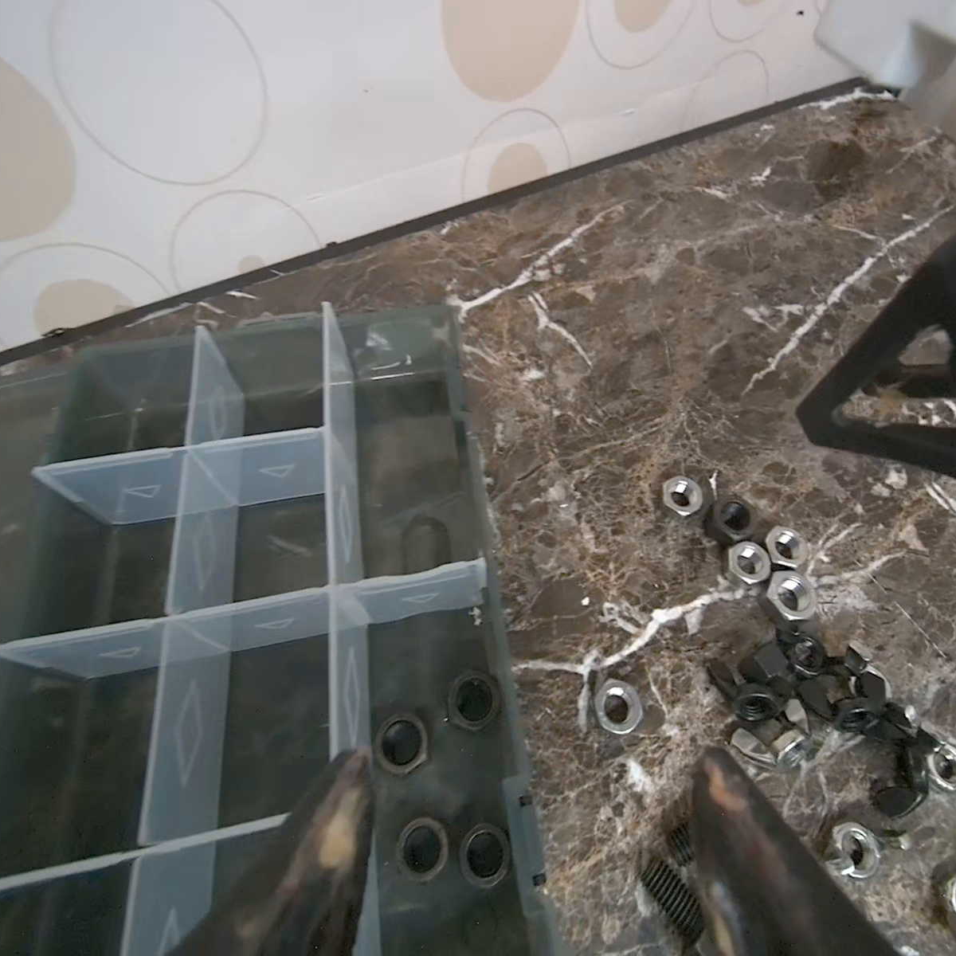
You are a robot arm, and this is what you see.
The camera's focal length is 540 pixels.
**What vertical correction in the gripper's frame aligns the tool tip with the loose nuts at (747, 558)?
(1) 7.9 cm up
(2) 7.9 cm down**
2

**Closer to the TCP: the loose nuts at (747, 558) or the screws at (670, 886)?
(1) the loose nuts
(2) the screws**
2

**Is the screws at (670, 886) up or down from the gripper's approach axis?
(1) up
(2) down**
2

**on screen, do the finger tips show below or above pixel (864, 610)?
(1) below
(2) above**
1

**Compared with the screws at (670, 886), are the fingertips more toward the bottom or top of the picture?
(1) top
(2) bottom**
1

